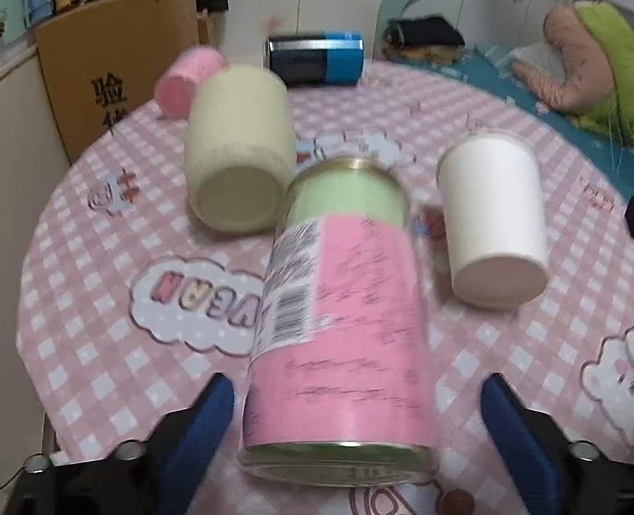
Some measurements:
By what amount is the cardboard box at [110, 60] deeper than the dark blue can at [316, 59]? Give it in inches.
around 16.2 in
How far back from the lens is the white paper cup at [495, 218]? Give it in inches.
around 6.5 in
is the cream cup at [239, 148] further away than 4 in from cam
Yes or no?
yes
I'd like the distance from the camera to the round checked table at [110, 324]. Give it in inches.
around 7.1 in
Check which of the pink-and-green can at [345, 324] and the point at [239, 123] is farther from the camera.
the point at [239, 123]
